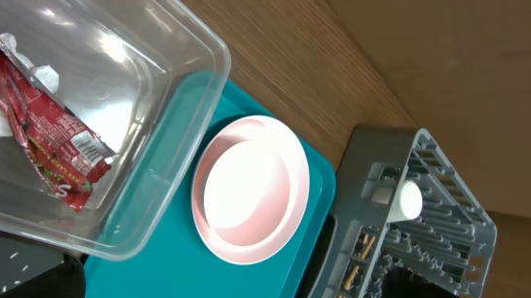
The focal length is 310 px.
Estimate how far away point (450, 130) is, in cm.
62.3
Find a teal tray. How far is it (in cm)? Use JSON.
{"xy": [172, 293], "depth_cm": 35.9}
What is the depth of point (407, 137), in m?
0.453
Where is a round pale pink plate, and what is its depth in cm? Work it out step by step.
Position in the image: (256, 204)
Endpoints: (250, 116), (250, 263)
Size in the image = 263 - 116 = 147 px
Physical size ≈ 18.3 cm
Depth = focal length · physical size / size in the image = 310 · 18.3 / 147 = 38.6 cm
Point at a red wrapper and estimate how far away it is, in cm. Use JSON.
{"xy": [63, 146], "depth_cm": 26.1}
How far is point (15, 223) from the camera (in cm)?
25.1
